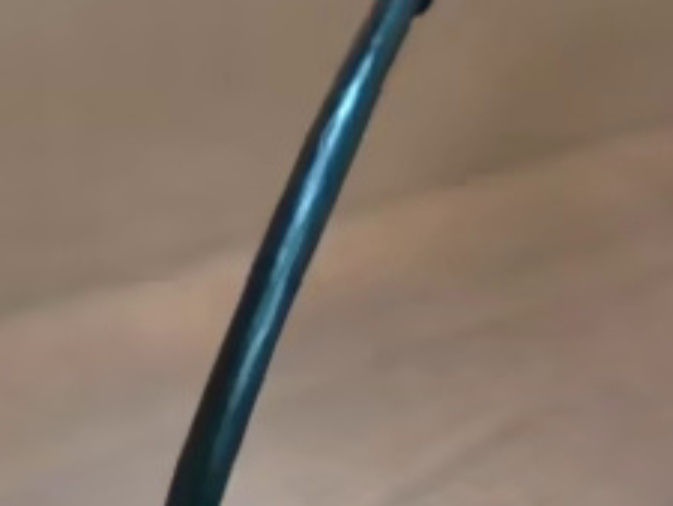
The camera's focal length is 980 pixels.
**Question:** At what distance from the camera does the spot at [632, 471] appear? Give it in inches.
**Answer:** 29.8 in

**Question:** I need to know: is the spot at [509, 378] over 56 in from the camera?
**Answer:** no

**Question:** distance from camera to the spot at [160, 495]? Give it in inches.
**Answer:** 27.0 in

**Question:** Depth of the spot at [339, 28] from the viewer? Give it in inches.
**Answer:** 30.4 in

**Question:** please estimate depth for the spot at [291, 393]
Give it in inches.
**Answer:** 30.1 in

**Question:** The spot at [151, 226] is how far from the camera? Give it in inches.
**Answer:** 31.8 in

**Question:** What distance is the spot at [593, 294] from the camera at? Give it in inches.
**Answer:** 34.9 in

